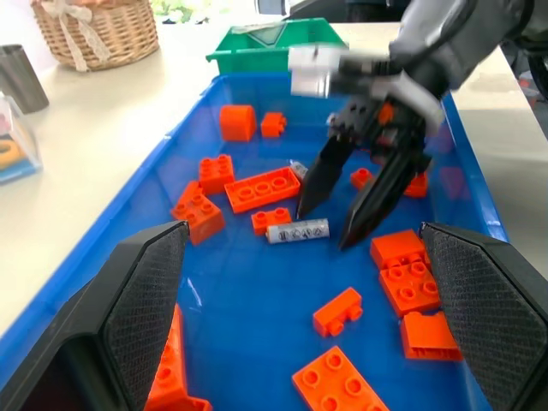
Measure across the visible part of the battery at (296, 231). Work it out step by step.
Real size ≈ 4.5 cm
Edges: (266, 235), (328, 227)
Size in the image = √((328 - 266)² + (235 - 227)²) = 63 px
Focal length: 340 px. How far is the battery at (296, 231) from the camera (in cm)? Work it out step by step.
Depth = focal length × real size / size in the image = 340 × 4.5 / 63 = 24.3 cm
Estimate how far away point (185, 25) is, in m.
0.78
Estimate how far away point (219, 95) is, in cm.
36.0
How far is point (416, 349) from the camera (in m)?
0.18
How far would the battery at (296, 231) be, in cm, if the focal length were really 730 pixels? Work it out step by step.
Depth = focal length × real size / size in the image = 730 × 4.5 / 63 = 52.1 cm
